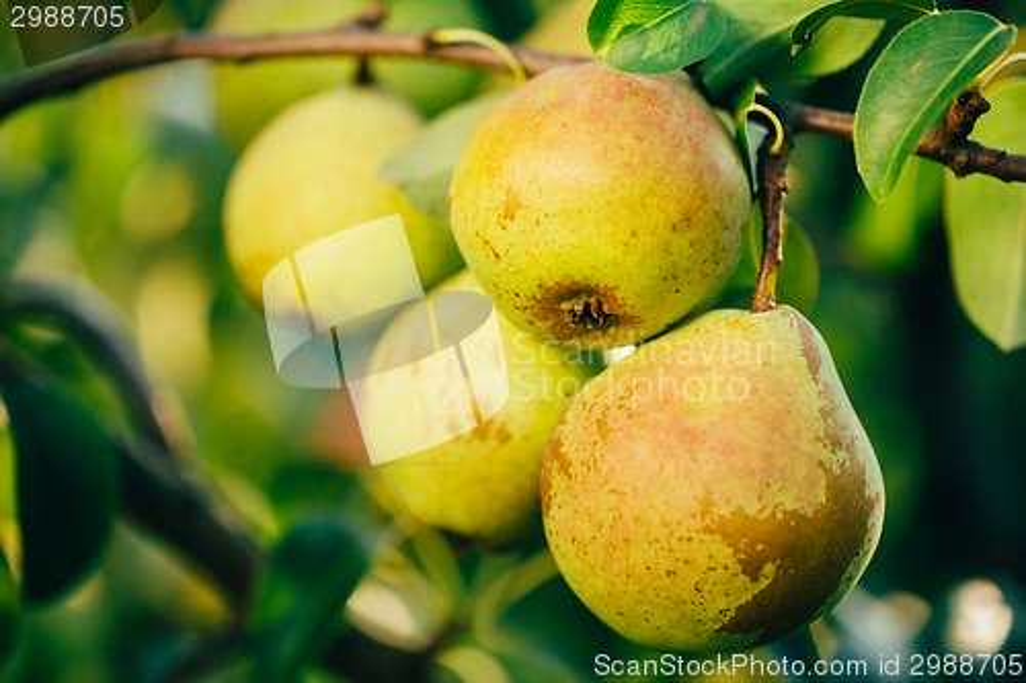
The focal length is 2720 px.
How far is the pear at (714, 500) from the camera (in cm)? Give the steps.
Endpoints: (716, 309), (716, 651)
Actual span: about 6.8 cm
Span in pixels = 651 - 309 = 342 px
Distance = focal length * actual span / span in pixels = 2720 * 6.8 / 342 = 54.1 cm
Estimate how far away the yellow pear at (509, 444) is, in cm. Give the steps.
Endpoints: (507, 320), (426, 524)
Actual span: about 4.8 cm
Span in pixels = sqrt((507 - 426)^2 + (524 - 320)^2) = 219 px
Distance = focal length * actual span / span in pixels = 2720 * 4.8 / 219 = 59.6 cm
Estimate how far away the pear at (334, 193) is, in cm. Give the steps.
Endpoints: (224, 244), (453, 245)
Actual span: about 5.3 cm
Span in pixels = sqrt((453 - 224)^2 + (245 - 244)^2) = 229 px
Distance = focal length * actual span / span in pixels = 2720 * 5.3 / 229 = 63.0 cm
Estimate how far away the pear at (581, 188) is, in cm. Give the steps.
Endpoints: (448, 205), (750, 205)
Actual span: about 6.1 cm
Span in pixels = 750 - 448 = 302 px
Distance = focal length * actual span / span in pixels = 2720 * 6.1 / 302 = 54.9 cm
